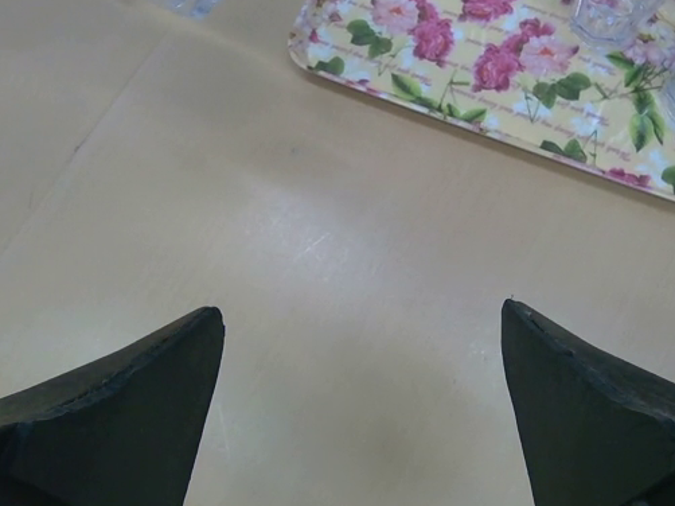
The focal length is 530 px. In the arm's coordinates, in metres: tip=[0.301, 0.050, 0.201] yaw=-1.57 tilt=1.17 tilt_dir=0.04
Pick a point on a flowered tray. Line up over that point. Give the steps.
Flowered tray: at (401, 22)
Going straight down, the gripper lands at: (399, 365)
Gap right in the image: about 0.007 m
Gap up in the image: about 0.231 m
Image right, in the arm's axes = (cos(yaw), sin(yaw)) = (cos(-1.57), sin(-1.57)) = (0.001, -1.000)
Image up, in the arm's axes = (-sin(yaw), cos(yaw)) = (1.000, 0.001)
Move = gap right * image right + gap up * image up = 0.007 * (0.001, -1.000) + 0.231 * (1.000, 0.001) = (0.231, -0.007) m
New position = tip + move = (0.301, 0.050) + (0.231, -0.007) = (0.532, 0.043) m
Length of the move = sqrt(0.231^2 + (-0.007)^2) = 0.231 m
Lined up before the move (within 0.02 m)? 0.231 >= 0.02, so no
